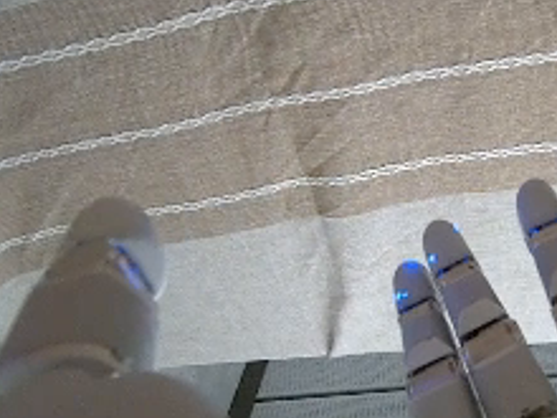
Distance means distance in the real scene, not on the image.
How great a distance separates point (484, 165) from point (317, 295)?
344 mm

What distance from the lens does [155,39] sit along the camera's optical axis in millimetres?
782

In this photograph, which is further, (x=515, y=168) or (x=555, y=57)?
(x=515, y=168)

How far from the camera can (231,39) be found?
751mm

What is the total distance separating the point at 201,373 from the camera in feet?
6.23

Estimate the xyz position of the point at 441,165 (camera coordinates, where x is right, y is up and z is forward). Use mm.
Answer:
(217, 56, 743)

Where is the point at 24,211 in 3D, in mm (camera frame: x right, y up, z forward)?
(-344, -12, 993)

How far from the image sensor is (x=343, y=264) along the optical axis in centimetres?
87.3

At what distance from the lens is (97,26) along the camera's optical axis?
795 mm

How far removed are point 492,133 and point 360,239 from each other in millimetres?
246

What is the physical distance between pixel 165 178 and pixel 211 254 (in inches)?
4.97

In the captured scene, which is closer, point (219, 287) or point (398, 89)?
point (398, 89)

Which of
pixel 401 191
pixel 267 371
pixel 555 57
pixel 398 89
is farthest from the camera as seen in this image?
pixel 267 371

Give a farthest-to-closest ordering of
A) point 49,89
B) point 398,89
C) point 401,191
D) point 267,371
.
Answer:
point 267,371 → point 49,89 → point 401,191 → point 398,89

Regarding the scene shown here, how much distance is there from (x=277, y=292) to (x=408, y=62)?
1.376 feet

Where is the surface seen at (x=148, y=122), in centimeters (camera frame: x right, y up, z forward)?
(-15.3, 9.8, 84.7)

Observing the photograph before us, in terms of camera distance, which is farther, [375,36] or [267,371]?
[267,371]

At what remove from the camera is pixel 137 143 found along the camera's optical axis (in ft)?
2.85

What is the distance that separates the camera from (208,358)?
3.553 ft

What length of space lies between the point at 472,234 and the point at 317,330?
1.065 feet

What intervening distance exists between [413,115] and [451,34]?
0.11m

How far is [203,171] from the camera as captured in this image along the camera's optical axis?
865 mm

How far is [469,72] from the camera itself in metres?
0.67
